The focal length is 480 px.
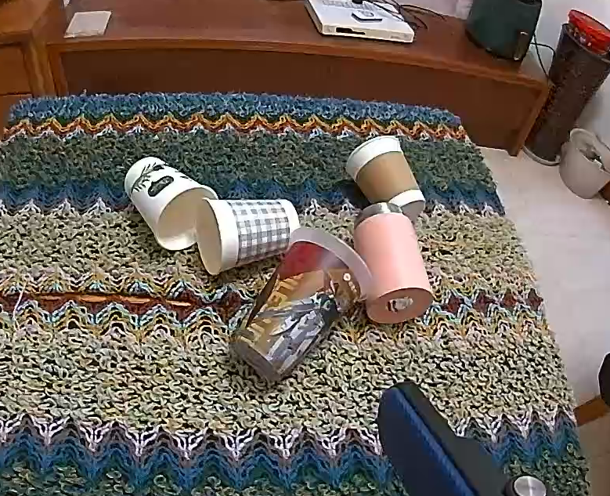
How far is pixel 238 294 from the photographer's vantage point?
44.6 centimetres

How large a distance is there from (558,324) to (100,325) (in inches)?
55.68

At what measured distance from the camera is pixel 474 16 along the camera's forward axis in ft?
5.122

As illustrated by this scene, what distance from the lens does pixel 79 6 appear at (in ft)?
4.428

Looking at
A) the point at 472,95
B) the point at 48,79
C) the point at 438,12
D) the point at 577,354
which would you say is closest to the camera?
the point at 48,79

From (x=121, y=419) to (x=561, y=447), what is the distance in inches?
16.93

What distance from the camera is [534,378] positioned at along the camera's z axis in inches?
18.04

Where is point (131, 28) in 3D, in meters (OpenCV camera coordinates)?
(-0.492, -0.670, 1.278)

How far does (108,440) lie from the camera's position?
346 mm

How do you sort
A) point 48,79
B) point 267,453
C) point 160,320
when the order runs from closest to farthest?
point 267,453, point 160,320, point 48,79

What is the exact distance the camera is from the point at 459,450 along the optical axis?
8.8cm

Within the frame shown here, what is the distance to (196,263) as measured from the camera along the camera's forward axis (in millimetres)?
466

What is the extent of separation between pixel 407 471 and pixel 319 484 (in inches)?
11.75

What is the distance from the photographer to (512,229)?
0.579 meters

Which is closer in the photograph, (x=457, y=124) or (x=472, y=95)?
(x=457, y=124)

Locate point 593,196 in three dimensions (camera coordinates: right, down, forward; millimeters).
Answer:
(1253, -212, 1786)

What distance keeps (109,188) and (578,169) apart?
1842 mm

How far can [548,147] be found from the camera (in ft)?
5.899

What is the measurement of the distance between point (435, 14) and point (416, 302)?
163.1cm

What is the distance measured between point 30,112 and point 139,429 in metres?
0.461

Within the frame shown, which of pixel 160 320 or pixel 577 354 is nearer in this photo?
pixel 160 320

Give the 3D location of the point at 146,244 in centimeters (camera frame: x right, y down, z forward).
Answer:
(-15.8, -0.3, 46.7)

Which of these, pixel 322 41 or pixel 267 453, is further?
pixel 322 41
